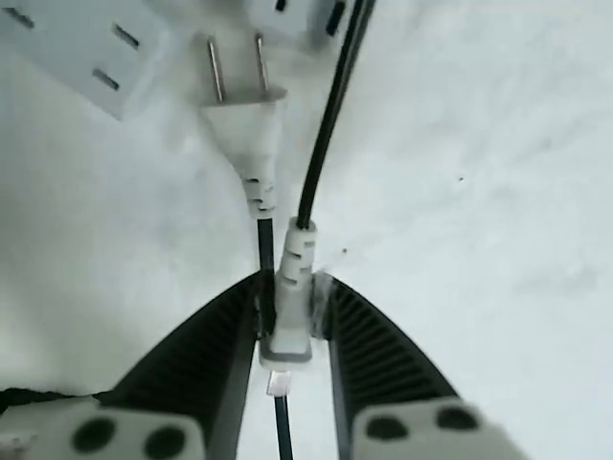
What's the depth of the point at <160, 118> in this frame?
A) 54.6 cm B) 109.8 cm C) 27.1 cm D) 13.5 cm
D)
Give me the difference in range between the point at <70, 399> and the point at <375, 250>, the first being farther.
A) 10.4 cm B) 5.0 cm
B)
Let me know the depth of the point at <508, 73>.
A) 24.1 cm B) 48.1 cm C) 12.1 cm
C)
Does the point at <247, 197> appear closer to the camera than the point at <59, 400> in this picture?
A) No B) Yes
B)
